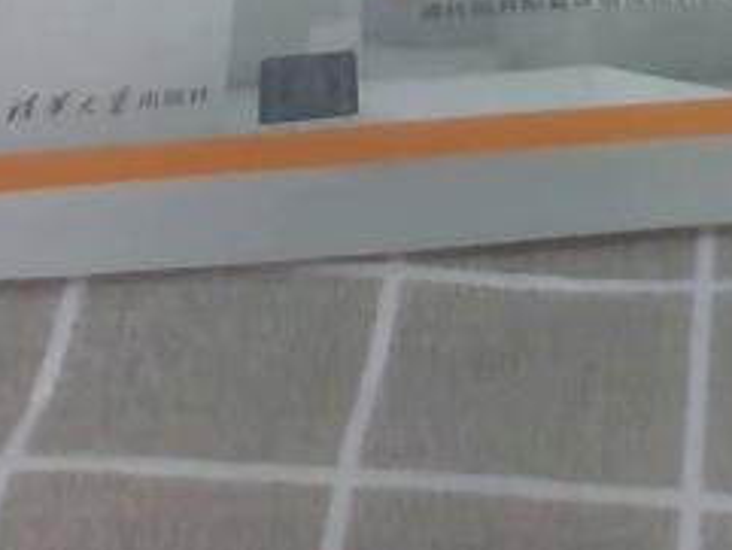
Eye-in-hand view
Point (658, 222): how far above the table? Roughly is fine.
approx. 0 cm
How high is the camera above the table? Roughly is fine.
approx. 22 cm
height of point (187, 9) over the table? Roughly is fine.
approx. 2 cm
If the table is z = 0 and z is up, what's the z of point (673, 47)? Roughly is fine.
approx. 2 cm
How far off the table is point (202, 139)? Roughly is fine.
approx. 2 cm
